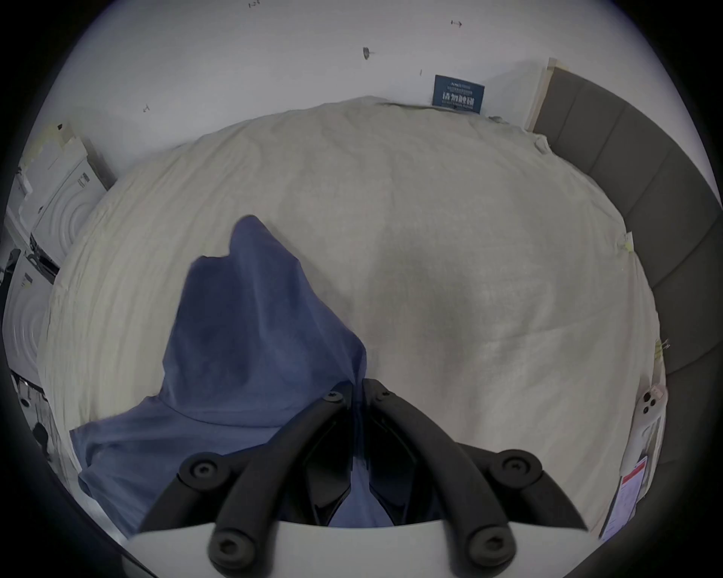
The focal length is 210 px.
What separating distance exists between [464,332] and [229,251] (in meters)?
0.24

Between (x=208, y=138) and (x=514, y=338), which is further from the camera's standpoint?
(x=208, y=138)

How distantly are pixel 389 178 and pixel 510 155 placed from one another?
0.938ft

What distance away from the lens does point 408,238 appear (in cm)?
20.1

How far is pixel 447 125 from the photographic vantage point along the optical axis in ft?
1.21

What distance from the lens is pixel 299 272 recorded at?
17.5 centimetres

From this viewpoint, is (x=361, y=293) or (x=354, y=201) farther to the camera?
(x=354, y=201)

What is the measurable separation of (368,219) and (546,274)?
8.09 inches

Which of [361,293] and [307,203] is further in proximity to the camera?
[307,203]

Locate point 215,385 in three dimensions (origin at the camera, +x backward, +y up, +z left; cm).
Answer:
(-14.1, -8.0, 12.2)

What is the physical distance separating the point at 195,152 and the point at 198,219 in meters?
0.42

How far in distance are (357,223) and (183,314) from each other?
0.660ft

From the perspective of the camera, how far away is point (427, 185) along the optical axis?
9.46 inches

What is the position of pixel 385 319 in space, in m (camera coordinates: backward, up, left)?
(-0.168, -0.024, -0.018)

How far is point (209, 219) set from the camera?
238 millimetres

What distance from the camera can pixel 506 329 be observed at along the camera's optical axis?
0.514 feet

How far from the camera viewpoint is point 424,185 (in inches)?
9.48

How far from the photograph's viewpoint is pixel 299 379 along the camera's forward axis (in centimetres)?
13.8

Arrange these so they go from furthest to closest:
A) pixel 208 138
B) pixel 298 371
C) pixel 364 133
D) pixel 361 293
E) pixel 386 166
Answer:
pixel 208 138 > pixel 364 133 > pixel 386 166 > pixel 361 293 > pixel 298 371

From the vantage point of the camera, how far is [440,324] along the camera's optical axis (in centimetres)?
16.4

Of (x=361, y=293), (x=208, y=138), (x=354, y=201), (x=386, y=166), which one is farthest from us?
(x=208, y=138)

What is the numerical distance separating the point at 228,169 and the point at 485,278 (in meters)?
0.44

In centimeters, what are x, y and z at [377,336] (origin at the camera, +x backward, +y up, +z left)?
(-16.3, -3.6, -1.2)
